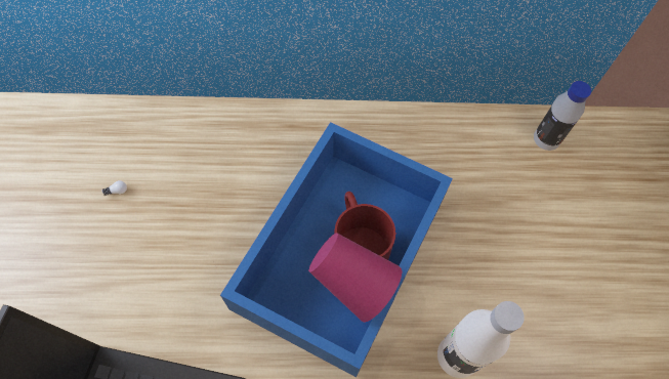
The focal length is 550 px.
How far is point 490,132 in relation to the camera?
36.09 inches

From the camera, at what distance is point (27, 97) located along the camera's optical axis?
92.9 centimetres

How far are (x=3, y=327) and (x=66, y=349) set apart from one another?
0.372 feet

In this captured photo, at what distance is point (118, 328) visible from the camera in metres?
0.764

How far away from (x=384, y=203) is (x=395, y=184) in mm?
36

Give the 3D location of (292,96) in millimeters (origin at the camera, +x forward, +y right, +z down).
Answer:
(1347, -100, -223)

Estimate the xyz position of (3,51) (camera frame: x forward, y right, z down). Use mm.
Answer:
(1218, -702, -292)

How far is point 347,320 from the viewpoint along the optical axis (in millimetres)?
770

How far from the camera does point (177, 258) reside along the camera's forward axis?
0.810 meters

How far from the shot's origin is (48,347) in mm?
642

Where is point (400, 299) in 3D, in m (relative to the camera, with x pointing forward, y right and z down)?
(0.787, 0.095, 0.158)

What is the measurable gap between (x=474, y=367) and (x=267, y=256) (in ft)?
1.050

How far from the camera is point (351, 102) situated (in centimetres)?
93.8

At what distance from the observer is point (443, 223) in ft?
2.760

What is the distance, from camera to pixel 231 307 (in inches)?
29.66

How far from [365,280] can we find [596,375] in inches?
14.54
